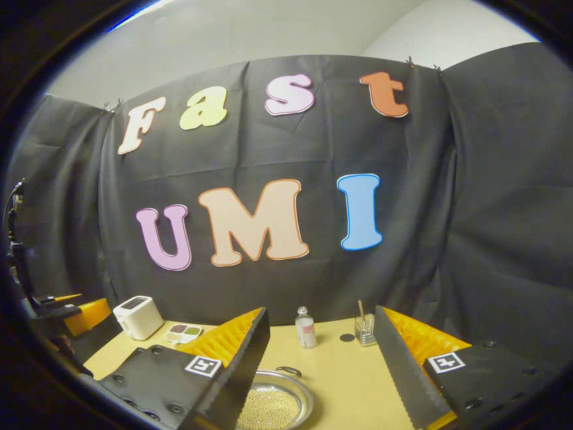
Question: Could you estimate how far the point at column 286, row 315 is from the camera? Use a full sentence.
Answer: The point at column 286, row 315 lies at roughly 31.4 inches from the camera.

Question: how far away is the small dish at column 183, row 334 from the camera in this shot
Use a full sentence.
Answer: The distance between the camera and the small dish at column 183, row 334 comes out to 27.7 inches.

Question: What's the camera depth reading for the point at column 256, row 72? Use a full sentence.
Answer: The picture puts the point at column 256, row 72 at a depth of 30.4 inches.

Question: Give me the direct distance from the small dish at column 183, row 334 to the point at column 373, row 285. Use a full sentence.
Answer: The distance from the small dish at column 183, row 334 to the point at column 373, row 285 is 33.9 inches.

